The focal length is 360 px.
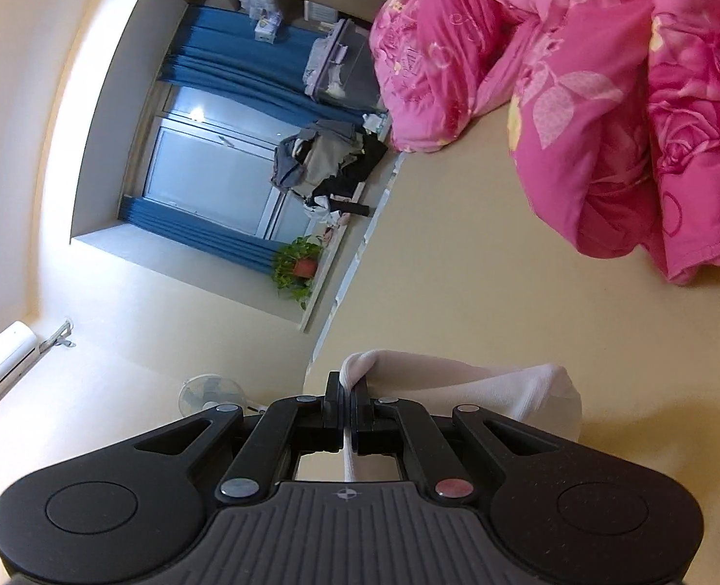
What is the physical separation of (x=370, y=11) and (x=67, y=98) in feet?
6.18

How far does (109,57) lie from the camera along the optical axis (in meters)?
1.42

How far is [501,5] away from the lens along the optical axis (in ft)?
1.58

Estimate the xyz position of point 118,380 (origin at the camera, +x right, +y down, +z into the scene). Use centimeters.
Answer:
(-164.4, 59.5, 204.7)

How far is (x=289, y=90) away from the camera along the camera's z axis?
2128mm

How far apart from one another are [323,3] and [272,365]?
2165mm

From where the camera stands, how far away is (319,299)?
217.7 cm

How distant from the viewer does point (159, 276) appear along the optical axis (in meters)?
2.05

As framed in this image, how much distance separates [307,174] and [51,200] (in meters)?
1.76

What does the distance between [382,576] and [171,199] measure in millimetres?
2998

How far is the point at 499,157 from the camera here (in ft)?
1.99

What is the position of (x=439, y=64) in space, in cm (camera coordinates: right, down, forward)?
(16.7, -47.4, 64.1)

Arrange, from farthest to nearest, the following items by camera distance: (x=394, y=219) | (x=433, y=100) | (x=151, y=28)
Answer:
(x=151, y=28) > (x=394, y=219) > (x=433, y=100)

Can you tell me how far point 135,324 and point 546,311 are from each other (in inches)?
96.60

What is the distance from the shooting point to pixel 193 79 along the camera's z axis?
6.759ft

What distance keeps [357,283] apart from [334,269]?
0.78m

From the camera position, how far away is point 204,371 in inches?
88.37

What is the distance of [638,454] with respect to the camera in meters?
0.20

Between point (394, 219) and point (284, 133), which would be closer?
point (394, 219)

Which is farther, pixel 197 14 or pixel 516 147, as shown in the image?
pixel 197 14

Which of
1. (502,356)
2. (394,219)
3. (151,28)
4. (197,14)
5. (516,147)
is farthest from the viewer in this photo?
(197,14)

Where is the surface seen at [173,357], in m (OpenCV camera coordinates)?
(-1.251, 0.435, 2.209)

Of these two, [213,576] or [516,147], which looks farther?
[516,147]
